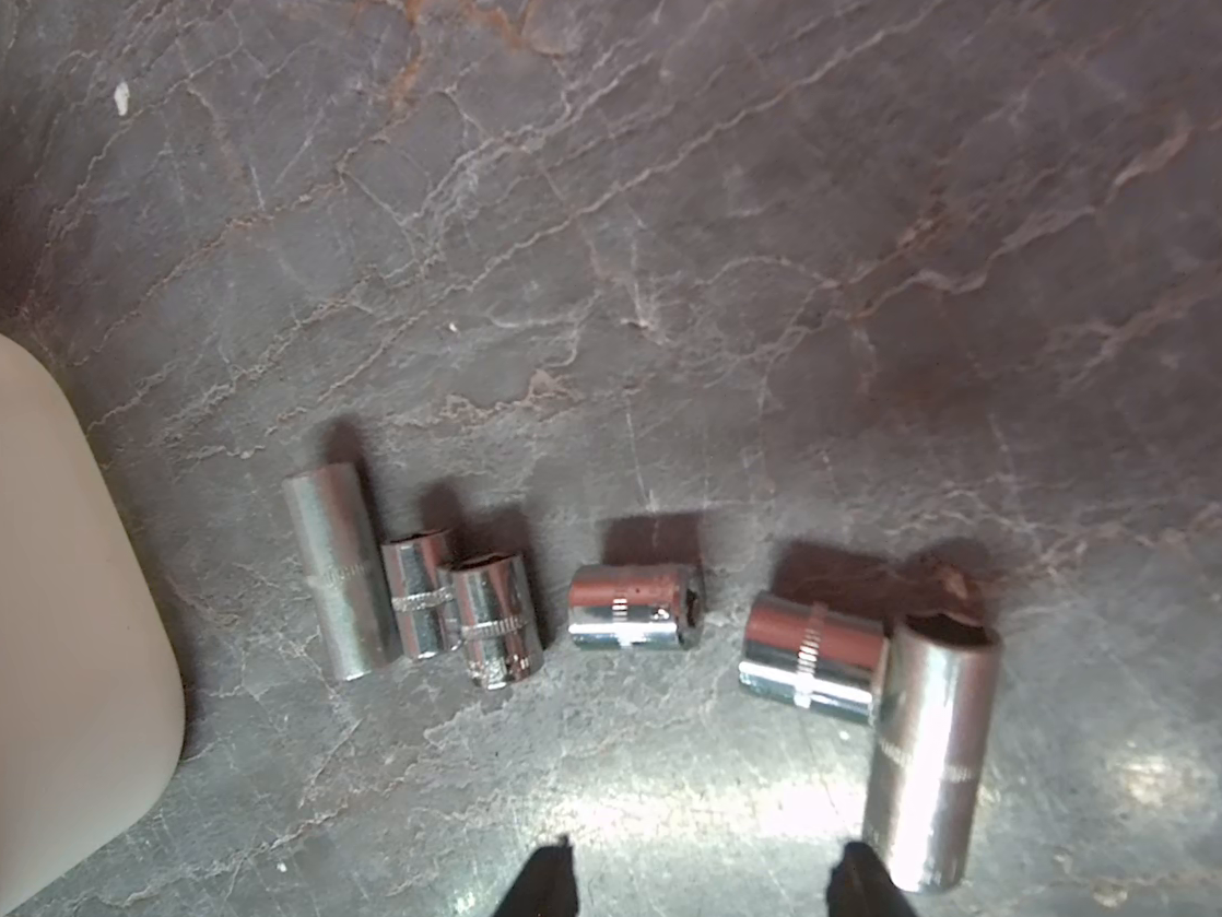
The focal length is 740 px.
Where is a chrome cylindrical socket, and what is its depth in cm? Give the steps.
Location: (919, 788)
Endpoints: (876, 743), (982, 762)
Apparent size = sqrt((982 - 876)^2 + (762 - 743)^2) = 108 px
Real size: about 1.9 cm
Depth = focal length * real size / apparent size = 740 * 1.9 / 108 = 13.0 cm
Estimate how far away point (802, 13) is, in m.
0.139
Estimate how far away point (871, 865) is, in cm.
8.8
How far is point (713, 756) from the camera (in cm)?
16.8
